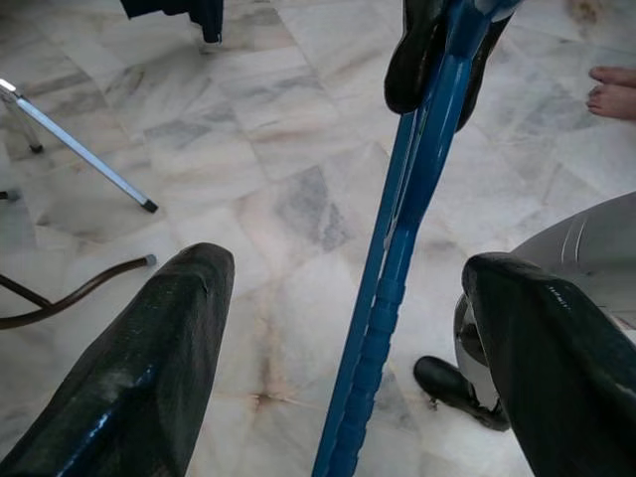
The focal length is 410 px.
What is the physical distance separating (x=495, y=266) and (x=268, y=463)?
780mm

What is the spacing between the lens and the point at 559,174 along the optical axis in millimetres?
1026

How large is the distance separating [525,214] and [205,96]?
0.960 m

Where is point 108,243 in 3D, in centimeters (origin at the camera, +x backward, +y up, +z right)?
(-97.5, -2.0, -52.1)

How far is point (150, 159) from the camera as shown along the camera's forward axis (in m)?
1.109

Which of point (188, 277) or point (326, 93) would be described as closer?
point (188, 277)

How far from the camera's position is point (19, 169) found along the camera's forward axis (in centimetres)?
111.5

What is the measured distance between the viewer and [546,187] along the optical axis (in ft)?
3.305

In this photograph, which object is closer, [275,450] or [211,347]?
[211,347]

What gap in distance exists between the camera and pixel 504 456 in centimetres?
70.8

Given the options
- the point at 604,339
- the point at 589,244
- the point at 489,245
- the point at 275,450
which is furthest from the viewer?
the point at 489,245

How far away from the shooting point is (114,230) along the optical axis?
997 mm

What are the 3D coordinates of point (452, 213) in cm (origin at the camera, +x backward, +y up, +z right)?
(-98.0, 5.5, 31.6)

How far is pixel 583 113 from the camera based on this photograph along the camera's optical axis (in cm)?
113.3

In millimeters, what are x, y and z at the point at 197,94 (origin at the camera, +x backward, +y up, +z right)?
(-1231, 432, -385)

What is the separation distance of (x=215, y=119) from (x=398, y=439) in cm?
95.3

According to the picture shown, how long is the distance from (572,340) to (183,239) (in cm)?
99.0

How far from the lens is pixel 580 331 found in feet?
0.204

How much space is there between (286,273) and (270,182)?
0.265 meters

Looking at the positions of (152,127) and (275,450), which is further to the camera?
(152,127)

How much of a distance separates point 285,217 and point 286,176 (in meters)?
0.125

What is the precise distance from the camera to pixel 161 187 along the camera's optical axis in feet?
3.474

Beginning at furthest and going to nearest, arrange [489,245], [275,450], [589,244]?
[489,245] > [275,450] > [589,244]
